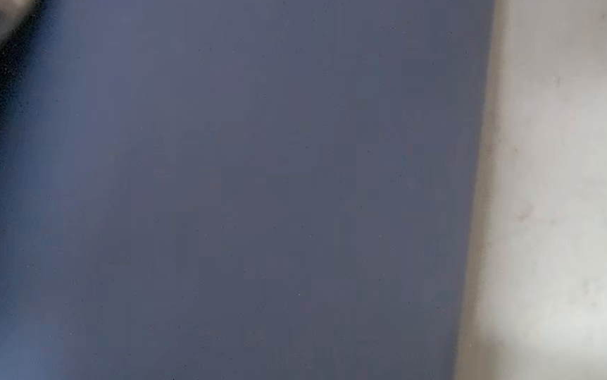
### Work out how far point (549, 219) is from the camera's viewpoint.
approx. 8.4 centimeters

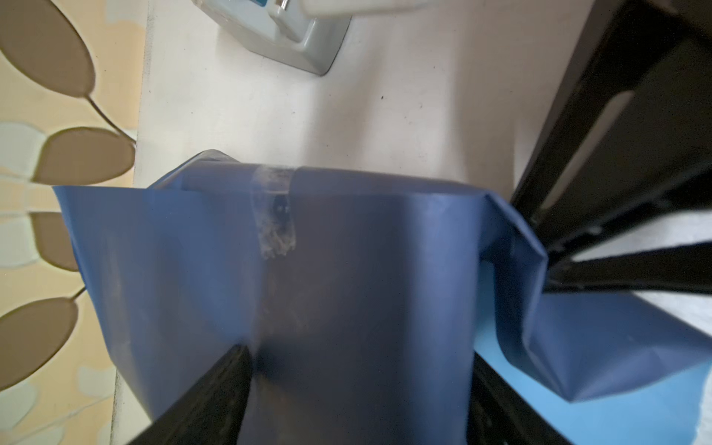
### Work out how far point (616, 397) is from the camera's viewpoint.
approx. 9.8 centimeters

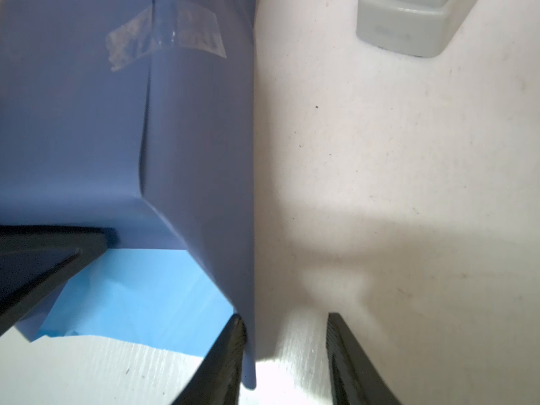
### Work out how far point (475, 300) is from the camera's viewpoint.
approx. 9.8 centimeters

